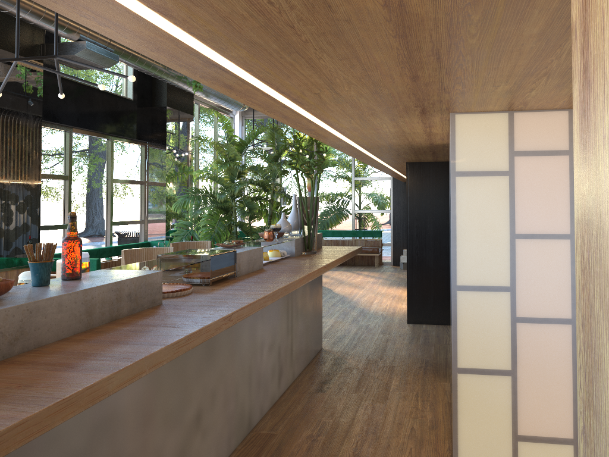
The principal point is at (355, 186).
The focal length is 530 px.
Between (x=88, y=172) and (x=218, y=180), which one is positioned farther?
(x=218, y=180)

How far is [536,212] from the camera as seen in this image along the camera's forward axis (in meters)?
2.95

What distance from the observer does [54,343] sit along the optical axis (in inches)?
68.5

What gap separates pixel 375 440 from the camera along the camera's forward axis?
336 cm

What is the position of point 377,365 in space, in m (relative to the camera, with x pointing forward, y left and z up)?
(4.90, -0.22, -1.67)

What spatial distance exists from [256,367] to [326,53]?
2522 mm

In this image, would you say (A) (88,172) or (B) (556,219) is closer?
(B) (556,219)

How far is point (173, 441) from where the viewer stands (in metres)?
2.51

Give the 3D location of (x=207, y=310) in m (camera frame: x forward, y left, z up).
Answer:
(2.27, 0.63, -0.53)

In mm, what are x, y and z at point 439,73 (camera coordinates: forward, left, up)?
(2121, -338, 453)

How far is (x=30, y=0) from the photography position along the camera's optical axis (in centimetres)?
554

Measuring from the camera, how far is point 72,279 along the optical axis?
212cm

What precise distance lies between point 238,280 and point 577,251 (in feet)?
8.55

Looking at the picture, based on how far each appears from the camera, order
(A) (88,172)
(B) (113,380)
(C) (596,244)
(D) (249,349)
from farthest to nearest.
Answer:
(A) (88,172) > (D) (249,349) > (B) (113,380) > (C) (596,244)

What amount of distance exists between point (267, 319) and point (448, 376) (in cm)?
177

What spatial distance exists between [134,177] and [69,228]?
7.66 meters

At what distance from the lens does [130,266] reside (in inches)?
102

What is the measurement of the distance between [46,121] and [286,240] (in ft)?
15.3

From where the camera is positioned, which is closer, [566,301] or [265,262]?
[566,301]

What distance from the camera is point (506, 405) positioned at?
9.66 ft

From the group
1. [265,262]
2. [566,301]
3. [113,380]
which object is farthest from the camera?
[265,262]

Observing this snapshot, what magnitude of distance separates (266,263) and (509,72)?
8.31 feet

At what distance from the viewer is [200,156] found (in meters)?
11.8
